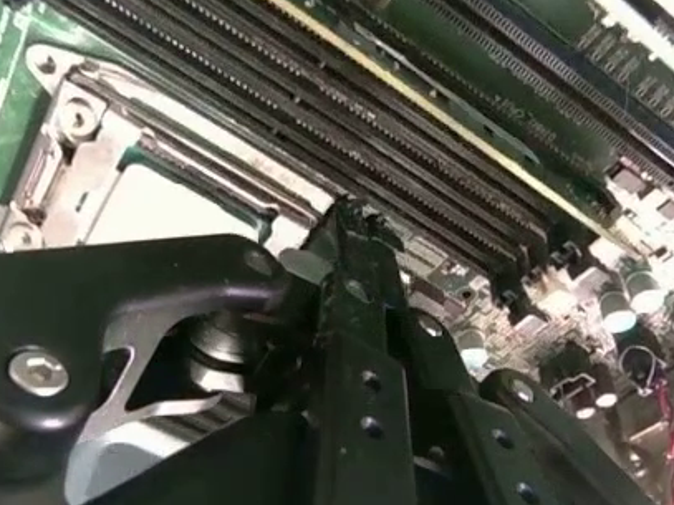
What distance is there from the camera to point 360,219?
152 mm

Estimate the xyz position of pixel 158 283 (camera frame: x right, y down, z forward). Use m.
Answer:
(-0.025, 0.004, 0.092)

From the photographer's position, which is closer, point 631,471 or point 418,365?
point 418,365

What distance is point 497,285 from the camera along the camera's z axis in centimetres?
17.5

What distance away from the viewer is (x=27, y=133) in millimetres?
168

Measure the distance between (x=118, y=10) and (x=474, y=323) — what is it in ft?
0.415

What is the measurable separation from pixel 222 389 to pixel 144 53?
0.272 feet

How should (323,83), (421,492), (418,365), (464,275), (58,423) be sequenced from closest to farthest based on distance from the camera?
(58,423)
(421,492)
(418,365)
(323,83)
(464,275)

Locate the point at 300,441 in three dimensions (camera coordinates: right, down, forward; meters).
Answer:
(-0.005, 0.024, 0.082)

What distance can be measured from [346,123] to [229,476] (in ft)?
0.329

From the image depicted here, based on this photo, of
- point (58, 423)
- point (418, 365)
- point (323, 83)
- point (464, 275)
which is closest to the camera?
point (58, 423)

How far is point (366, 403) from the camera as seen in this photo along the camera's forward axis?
85 millimetres

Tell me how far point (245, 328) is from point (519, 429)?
0.045 m

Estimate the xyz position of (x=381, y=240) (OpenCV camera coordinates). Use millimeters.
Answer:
(10, -3, 156)

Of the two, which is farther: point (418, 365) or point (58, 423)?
point (418, 365)

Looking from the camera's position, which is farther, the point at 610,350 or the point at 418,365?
the point at 610,350

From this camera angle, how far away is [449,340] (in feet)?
0.395

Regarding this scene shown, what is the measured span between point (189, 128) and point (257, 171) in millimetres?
20

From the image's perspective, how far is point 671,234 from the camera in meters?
0.171

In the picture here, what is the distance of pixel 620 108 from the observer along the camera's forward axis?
0.141 meters

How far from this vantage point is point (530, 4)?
0.139 m

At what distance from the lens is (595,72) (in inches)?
5.63
